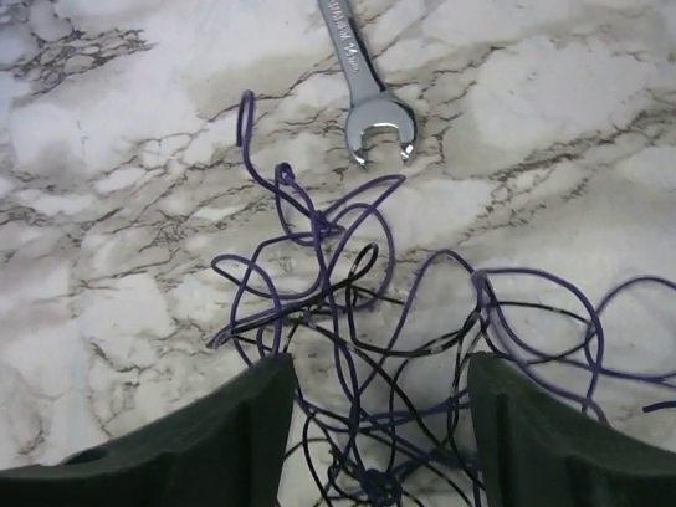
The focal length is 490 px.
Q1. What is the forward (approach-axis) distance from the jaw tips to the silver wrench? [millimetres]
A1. 97 mm

